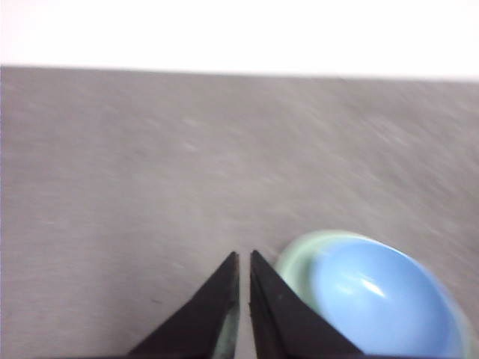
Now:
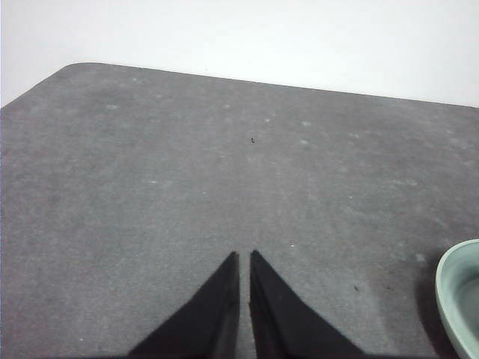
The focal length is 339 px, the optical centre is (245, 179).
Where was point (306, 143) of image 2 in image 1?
[191, 148]
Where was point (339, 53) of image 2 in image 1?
[219, 40]
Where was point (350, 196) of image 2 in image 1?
[227, 203]
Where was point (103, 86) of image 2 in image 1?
out of view
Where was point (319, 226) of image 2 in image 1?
[199, 240]
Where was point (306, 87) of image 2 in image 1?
[193, 72]
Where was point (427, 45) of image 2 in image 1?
[298, 28]
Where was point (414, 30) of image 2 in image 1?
[284, 15]
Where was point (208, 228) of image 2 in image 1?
[101, 265]
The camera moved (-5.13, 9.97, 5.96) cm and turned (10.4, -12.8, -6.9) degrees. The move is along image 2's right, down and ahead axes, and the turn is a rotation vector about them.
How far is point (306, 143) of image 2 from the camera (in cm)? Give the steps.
In image 1: (191, 148)
Lens distortion: small
Corrected for the turn = (191, 148) rotated by (-10.4, 12.8, 6.9) degrees = (268, 208)
Parallax in y = 208 - 143 = 65 px
Pixels from centre = 208 - 179 = 29 px
Depth = (focal length * move down - pixels from centre * move ahead) / parallax = (339 * 9.97 - 29 * 5.96) / 65 = (3379.83 - 172.84) / 65 = 3206.99 / 65 = 49.3 cm
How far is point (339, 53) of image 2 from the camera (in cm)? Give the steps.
In image 1: (219, 40)
Lens distortion: small
Corrected for the turn = (219, 40) rotated by (-10.4, 12.8, 6.9) degrees = (307, 109)
Parallax in y = 109 - 53 = 56 px
Pixels from centre = 109 - 179 = -70 px
Depth = (focal length * move down - pixels from centre * move ahead) / parallax = (339 * 9.97 - (-70) * 5.96) / 56 = (3379.83 - (-417.2)) / 56 = 3797.03 / 56 = 67.8 cm
